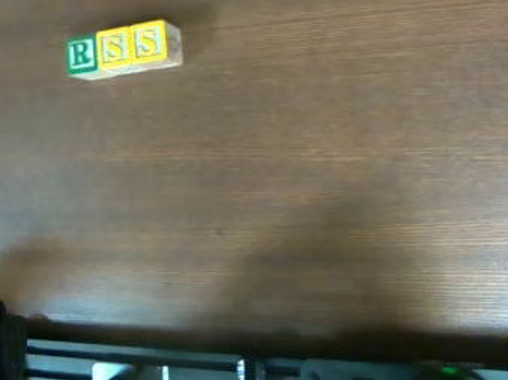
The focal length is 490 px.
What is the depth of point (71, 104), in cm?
43.8
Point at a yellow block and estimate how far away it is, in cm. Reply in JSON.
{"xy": [113, 39], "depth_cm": 38.6}
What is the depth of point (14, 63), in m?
0.46
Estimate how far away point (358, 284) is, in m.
0.36
